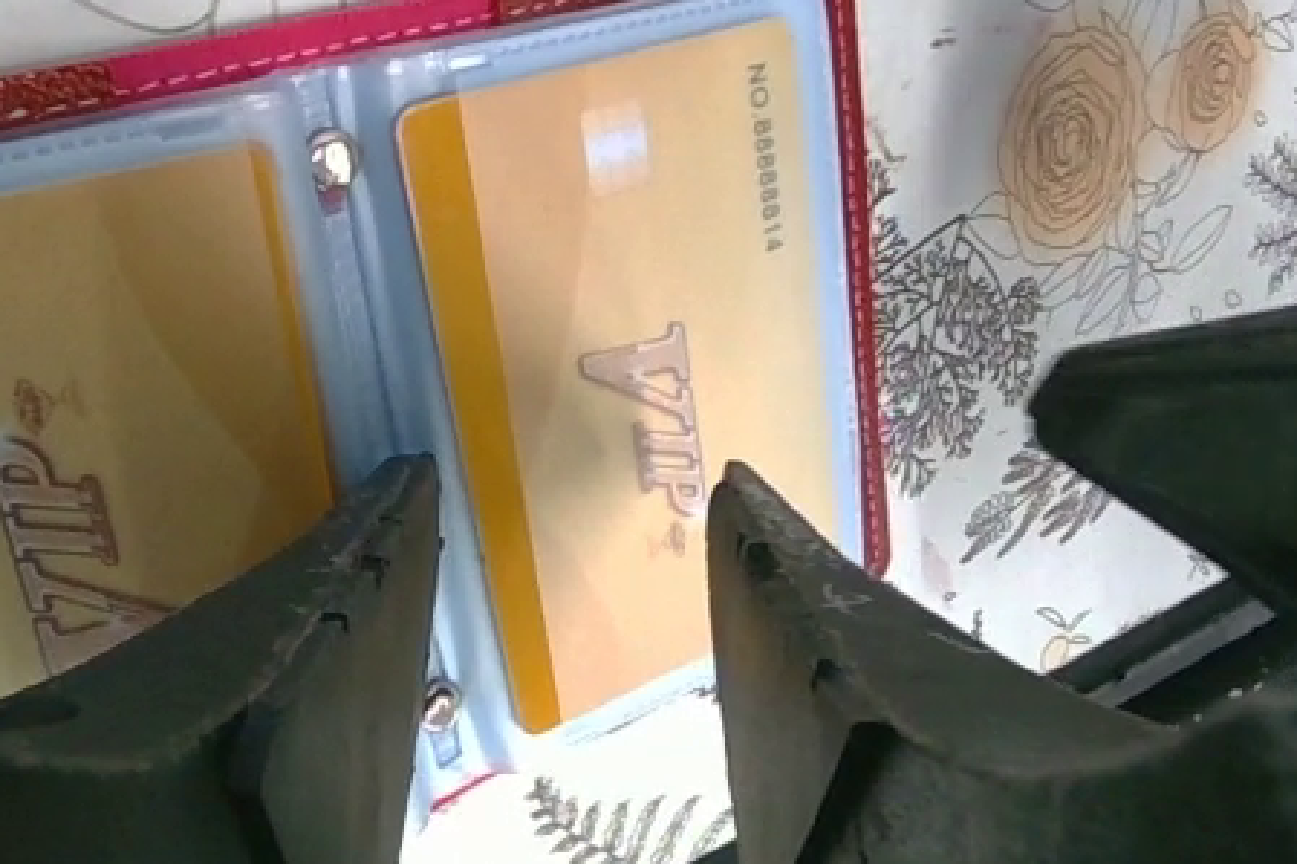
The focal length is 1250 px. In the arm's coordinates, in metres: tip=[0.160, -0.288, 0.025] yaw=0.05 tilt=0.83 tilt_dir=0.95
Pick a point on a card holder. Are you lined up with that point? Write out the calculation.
Card holder: pixel (538, 301)
Spot straight below the gripper: (516, 459)
Error right in the image: about 0.004 m
Error up in the image: about 0.021 m
Image right, in the arm's axes = (cos(yaw), sin(yaw)) = (cos(0.05), sin(0.05)) = (0.999, 0.050)
Image up, in the arm's axes = (-sin(yaw), cos(yaw)) = (-0.050, 0.999)
Move = error right * image right + error up * image up = 0.004 * (0.999, 0.050) + 0.021 * (-0.050, 0.999) = (0.003, 0.021) m
New position = tip + move = (0.160, -0.288) + (0.003, 0.021) = (0.163, -0.267) m
Distance to move = sqrt(0.003^2 + 0.021^2) = 0.021 m
Lined up (within 0.02 m)? 0.021 >= 0.02, so no
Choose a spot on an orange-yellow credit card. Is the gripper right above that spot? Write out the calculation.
Orange-yellow credit card: pixel (608, 174)
Spot straight below the gripper: (516, 459)
Error right in the image: about 0.014 m
Error up in the image: about 0.035 m
Image right, in the arm's axes = (cos(yaw), sin(yaw)) = (cos(0.05), sin(0.05)) = (0.999, 0.050)
Image up, in the arm's axes = (-sin(yaw), cos(yaw)) = (-0.050, 0.999)
Move = error right * image right + error up * image up = 0.014 * (0.999, 0.050) + 0.035 * (-0.050, 0.999) = (0.012, 0.036) m
New position = tip + move = (0.160, -0.288) + (0.012, 0.036) = (0.172, -0.252) m
Distance to move = sqrt(0.012^2 + 0.036^2) = 0.038 m
Lined up (within 0.02 m)? 0.038 >= 0.02, so no
